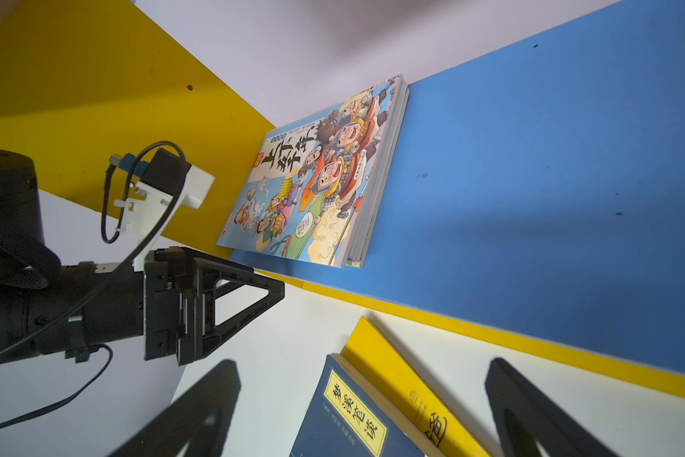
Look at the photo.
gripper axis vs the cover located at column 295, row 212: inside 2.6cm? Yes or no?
no
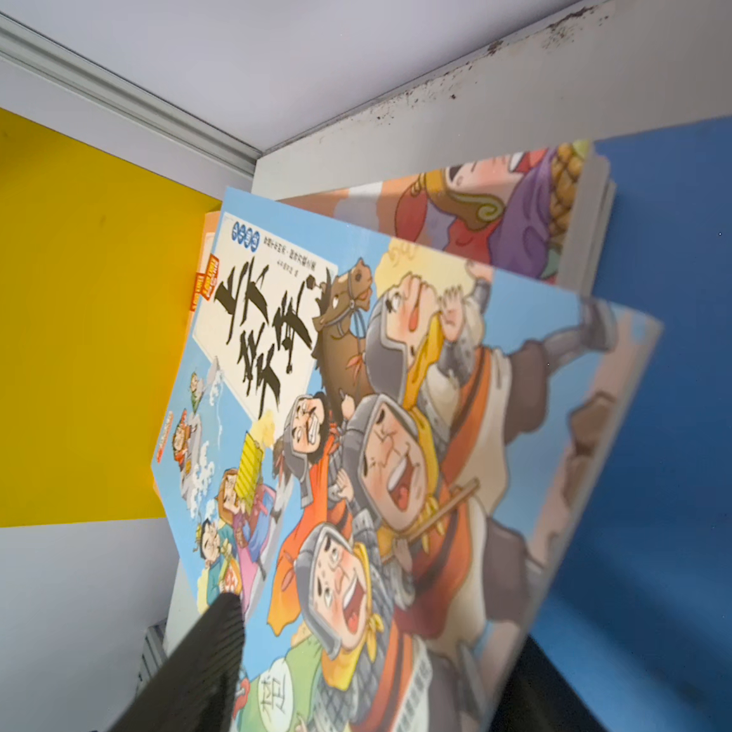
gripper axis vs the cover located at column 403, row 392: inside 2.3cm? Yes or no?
no
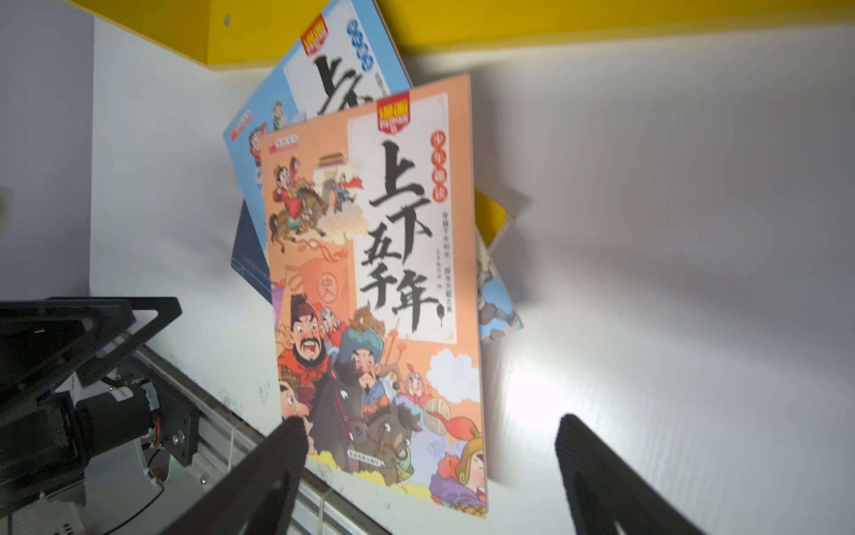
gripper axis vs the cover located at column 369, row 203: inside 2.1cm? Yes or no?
no
